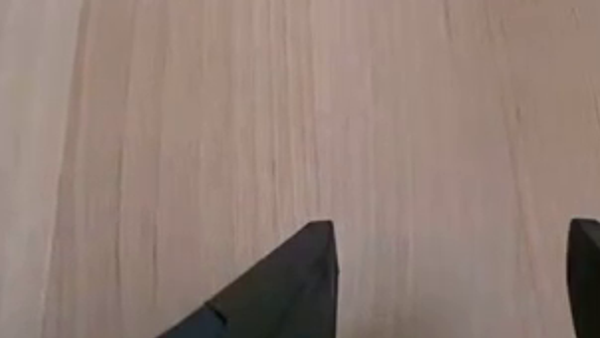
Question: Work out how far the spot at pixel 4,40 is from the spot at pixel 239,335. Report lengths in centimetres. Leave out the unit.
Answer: 8.7

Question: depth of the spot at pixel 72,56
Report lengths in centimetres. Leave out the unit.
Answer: 13.0

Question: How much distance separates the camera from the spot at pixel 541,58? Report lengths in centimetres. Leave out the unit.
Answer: 16.1

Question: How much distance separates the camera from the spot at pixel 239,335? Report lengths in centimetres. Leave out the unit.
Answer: 6.9

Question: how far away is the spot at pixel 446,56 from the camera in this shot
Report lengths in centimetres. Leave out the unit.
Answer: 15.3

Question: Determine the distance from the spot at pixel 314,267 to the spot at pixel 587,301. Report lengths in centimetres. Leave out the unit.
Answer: 4.2

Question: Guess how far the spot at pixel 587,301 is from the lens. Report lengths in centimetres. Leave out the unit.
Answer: 9.3

